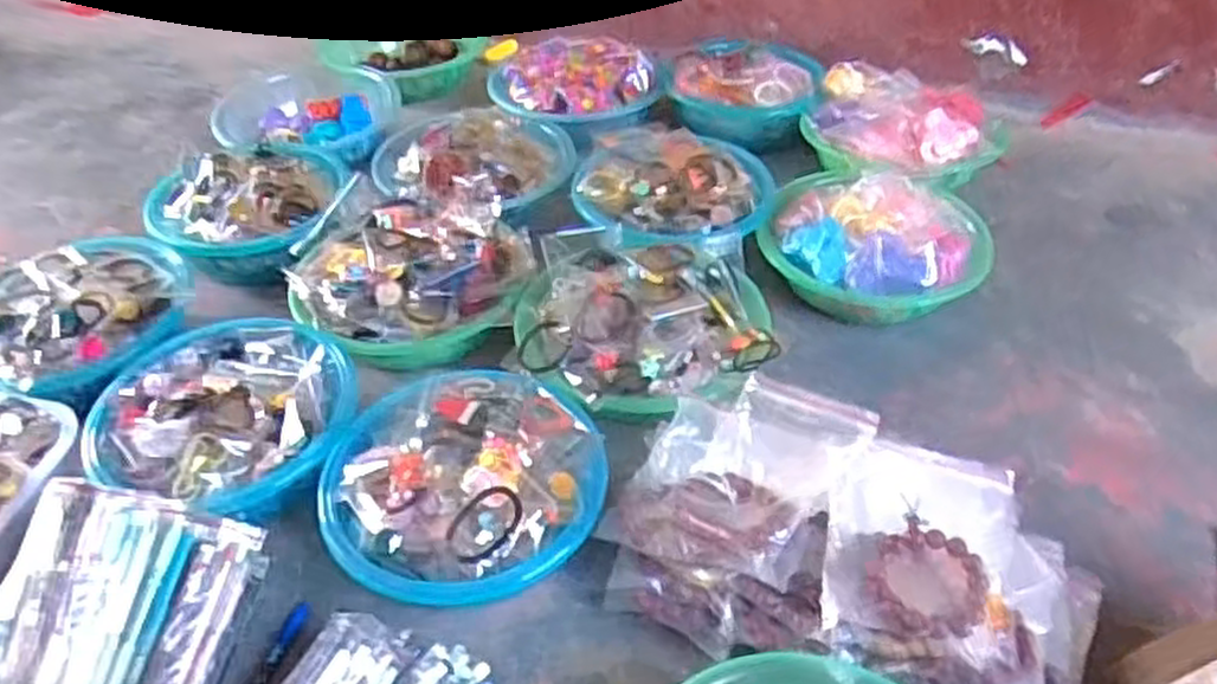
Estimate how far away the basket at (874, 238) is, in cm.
99.0
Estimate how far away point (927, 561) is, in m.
0.656
